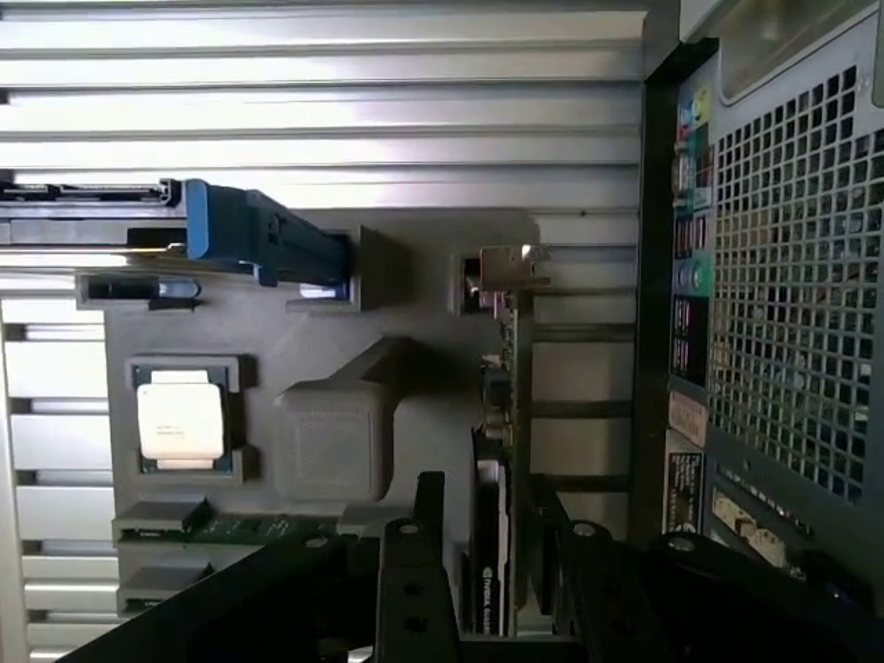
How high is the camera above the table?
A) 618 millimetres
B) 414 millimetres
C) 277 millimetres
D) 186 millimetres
C) 277 millimetres
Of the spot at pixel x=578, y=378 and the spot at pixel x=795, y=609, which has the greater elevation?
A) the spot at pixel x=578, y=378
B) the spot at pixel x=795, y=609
B) the spot at pixel x=795, y=609
